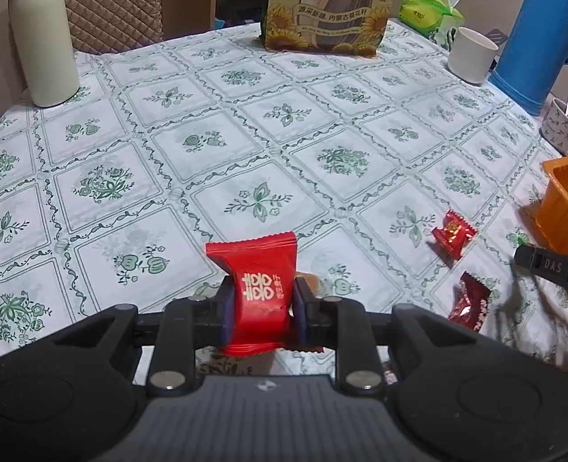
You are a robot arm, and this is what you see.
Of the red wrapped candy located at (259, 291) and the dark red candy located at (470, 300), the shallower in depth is the red wrapped candy.
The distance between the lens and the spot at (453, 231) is 25.3 centimetres.
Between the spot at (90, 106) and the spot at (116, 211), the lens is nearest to the spot at (116, 211).
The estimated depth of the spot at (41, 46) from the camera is 24.7 centimetres.
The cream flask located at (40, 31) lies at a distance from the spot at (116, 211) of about 22.8 centimetres.
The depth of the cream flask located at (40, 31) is 23.2 centimetres.
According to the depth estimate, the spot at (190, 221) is 24.3 centimetres from the camera.
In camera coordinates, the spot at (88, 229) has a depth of 22.3 centimetres.
